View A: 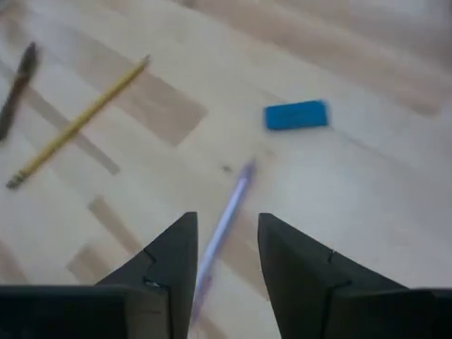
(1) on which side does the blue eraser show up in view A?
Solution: right
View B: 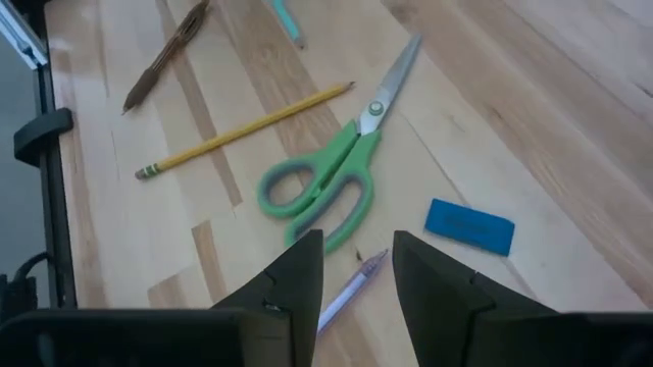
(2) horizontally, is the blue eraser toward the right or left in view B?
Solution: right
